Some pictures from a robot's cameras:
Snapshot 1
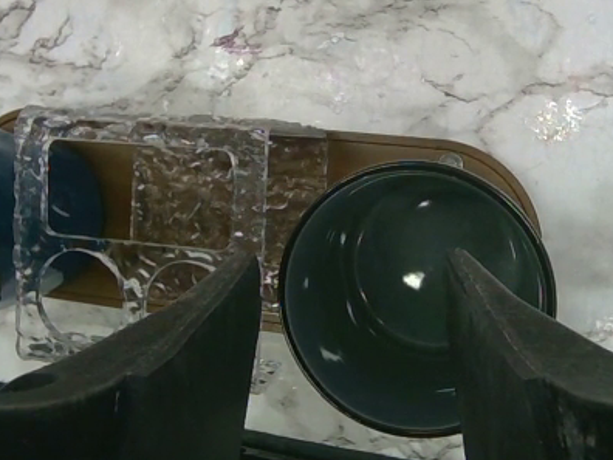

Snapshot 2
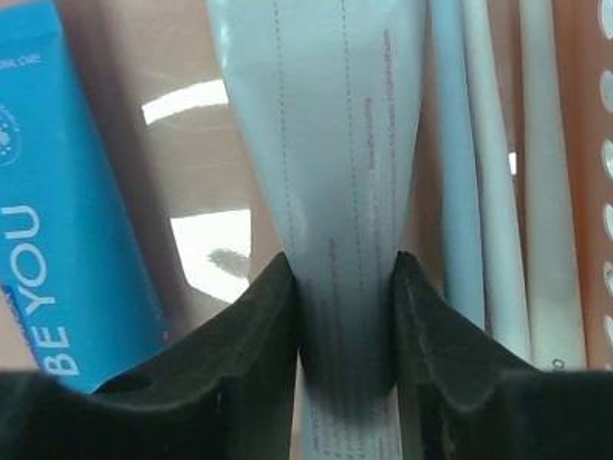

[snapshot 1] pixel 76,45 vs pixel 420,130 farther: pixel 76,45
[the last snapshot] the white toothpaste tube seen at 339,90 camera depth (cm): 11.9
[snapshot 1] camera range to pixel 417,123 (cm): 30.1
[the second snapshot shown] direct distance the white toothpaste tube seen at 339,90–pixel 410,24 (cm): 1.9
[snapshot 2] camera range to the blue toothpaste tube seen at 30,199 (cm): 13.5
